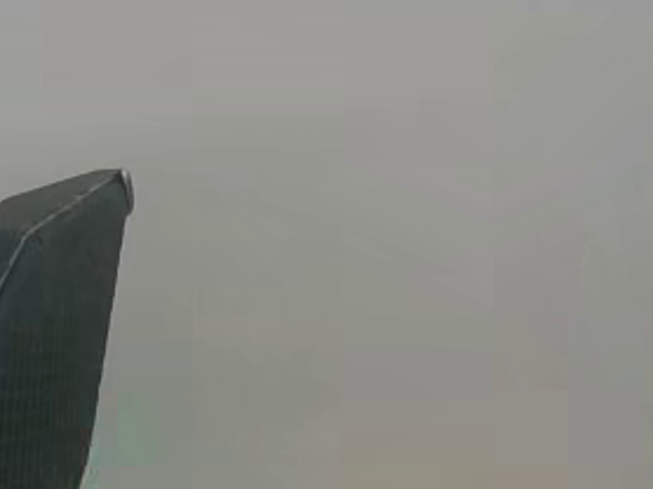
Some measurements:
Looking through the camera, the surface at (78, 323) is about 9 cm away.
Measured from the camera, the farther of the surface at (19, 236) and the surface at (104, 302) is the surface at (104, 302).
Relative to the camera, the surface at (57, 461) sits at a depth of 8 cm.
The camera is separated from the surface at (15, 224) by 8 cm.
The surface at (31, 248) lies at roughly 7 cm from the camera.
